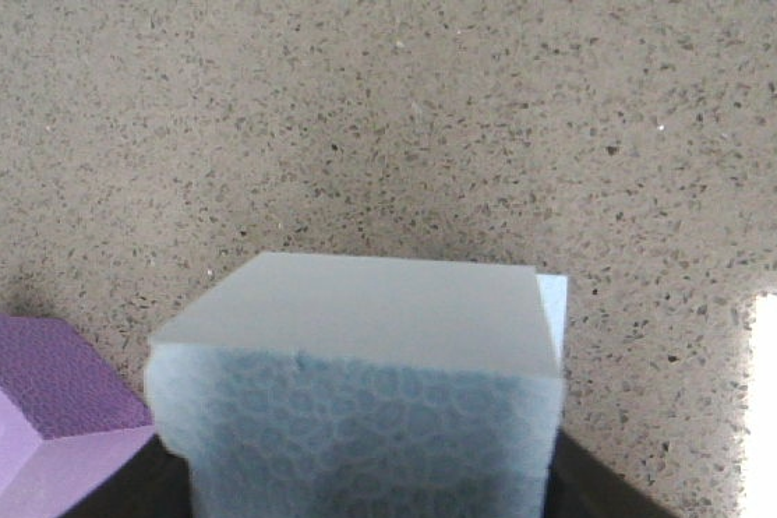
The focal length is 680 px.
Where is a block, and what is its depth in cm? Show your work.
Pixel: (360, 408)
Edges: (189, 460), (548, 469)
Apparent size = √((548 - 189)² + (469 - 460)²) = 359 px
Real size ≈ 4.9 cm
Depth = focal length · real size / apparent size = 680 · 4.9 / 359 = 9.3 cm
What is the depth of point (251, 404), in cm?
9.3
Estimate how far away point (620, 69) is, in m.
0.221
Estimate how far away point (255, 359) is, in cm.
9.1
